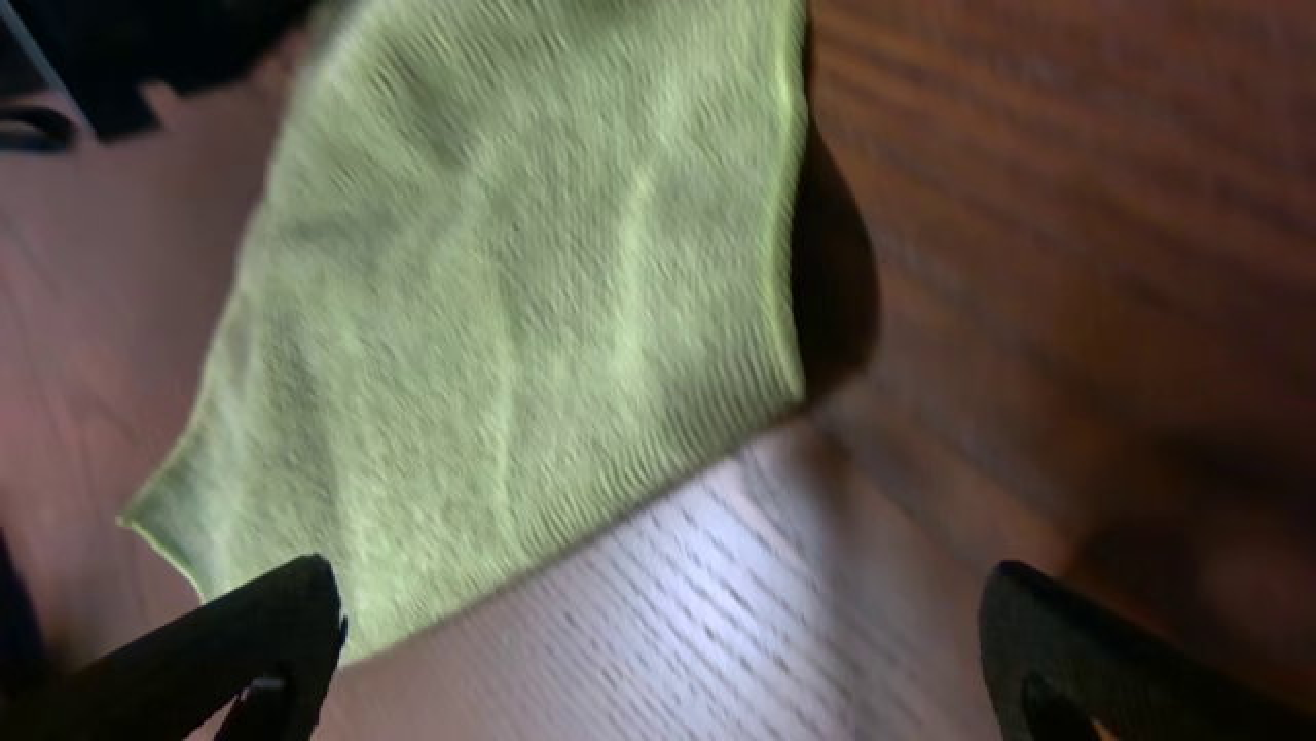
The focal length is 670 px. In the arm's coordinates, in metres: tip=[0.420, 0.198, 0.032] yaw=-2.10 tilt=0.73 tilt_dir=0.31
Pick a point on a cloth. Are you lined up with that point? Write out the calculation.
Cloth: at (504, 342)
Going straight down, the gripper lands at: (770, 553)
Offset right in the image ~ -0.071 m
Offset up in the image ~ 0.044 m
Image right, in the arm's axes = (cos(yaw), sin(yaw)) = (cos(-2.10), sin(-2.10)) = (-0.505, -0.863)
Image up, in the arm's axes = (-sin(yaw), cos(yaw)) = (0.863, -0.505)
Move = offset right * image right + offset up * image up = -0.071 * (-0.505, -0.863) + 0.044 * (0.863, -0.505) = (0.074, 0.039) m
Target = tip + move = (0.420, 0.198) + (0.074, 0.039) = (0.494, 0.237) m
Distance to move = sqrt(0.074**2 + 0.039**2) = 0.084 m
Lined up (within 0.02 m)? 0.084 >= 0.02, so no
